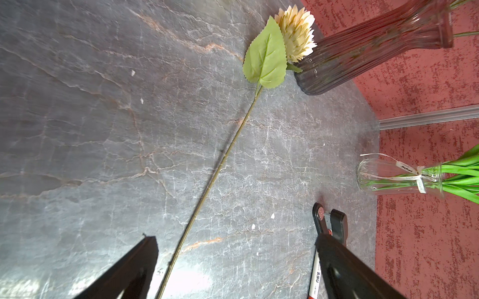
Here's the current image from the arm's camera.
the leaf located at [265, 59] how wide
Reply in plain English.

The physical width of the leaf located at [265, 59] comes out to 0.061 metres.

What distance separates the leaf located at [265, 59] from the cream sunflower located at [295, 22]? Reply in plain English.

The leaf located at [265, 59] and the cream sunflower located at [295, 22] sit about 0.081 metres from each other.

